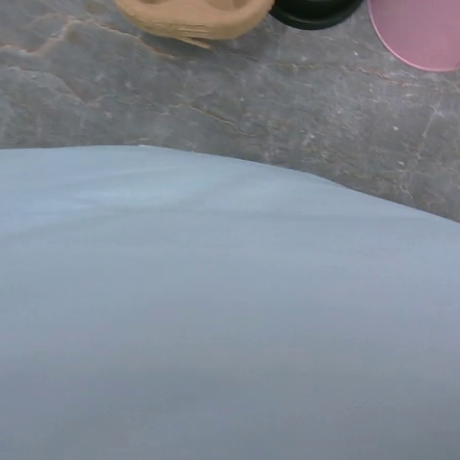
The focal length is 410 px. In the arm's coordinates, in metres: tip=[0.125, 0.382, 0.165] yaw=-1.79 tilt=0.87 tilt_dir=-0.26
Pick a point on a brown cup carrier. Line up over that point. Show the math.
Brown cup carrier: pixel (187, 20)
Where the gripper would land: (247, 279)
Gap right in the picture ≈ -0.035 m
Gap up in the picture ≈ 0.159 m
Picture right, in the arm's axes = (cos(yaw), sin(yaw)) = (cos(-1.79), sin(-1.79)) = (-0.217, -0.976)
Picture up, in the arm's axes = (-sin(yaw), cos(yaw)) = (0.976, -0.217)
Move = gap right × picture right + gap up × picture up = -0.035 × (-0.217, -0.976) + 0.159 × (0.976, -0.217) = (0.163, 0.000) m
Target = tip + move = (0.125, 0.382) + (0.163, 0.000) = (0.288, 0.382) m
Length of the move = √(0.163² + 0.000²) = 0.163 m
Lined up before moving (within 0.02 m)? 0.163 ≥ 0.02, so no
